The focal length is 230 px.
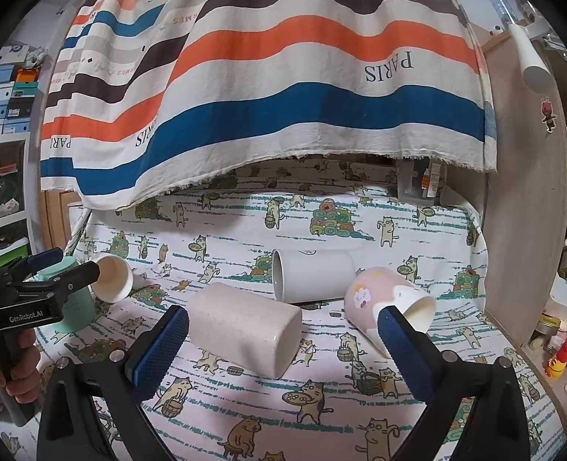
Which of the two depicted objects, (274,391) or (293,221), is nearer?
(274,391)

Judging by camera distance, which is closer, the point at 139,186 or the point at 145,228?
the point at 139,186

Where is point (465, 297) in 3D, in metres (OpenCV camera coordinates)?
(0.355, 0.126, 0.325)

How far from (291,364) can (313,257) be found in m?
0.150

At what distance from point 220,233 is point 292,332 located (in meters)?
0.274

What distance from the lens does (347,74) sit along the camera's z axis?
1.002 ft

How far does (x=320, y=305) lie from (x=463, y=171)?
0.408 m

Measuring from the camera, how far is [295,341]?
0.206 m

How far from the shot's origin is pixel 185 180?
31.0 cm

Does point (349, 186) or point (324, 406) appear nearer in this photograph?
point (324, 406)

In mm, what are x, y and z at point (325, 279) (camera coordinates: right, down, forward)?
(58, 67, 306)

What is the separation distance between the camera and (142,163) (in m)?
0.332

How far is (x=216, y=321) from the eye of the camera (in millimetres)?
190

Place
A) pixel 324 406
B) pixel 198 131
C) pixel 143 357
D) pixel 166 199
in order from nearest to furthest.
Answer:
pixel 143 357
pixel 324 406
pixel 198 131
pixel 166 199

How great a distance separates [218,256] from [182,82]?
32.4cm

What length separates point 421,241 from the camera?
1.142 ft

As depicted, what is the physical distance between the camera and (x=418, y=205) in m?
0.349

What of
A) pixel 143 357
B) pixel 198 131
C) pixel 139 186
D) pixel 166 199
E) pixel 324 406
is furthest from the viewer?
pixel 166 199

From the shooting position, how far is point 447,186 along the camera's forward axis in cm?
40.3

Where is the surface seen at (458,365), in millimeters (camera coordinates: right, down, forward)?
(61, 46, 51)

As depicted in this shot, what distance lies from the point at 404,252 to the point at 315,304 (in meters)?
0.180

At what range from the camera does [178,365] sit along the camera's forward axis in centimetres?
19.2

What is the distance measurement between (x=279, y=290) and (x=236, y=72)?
363 mm
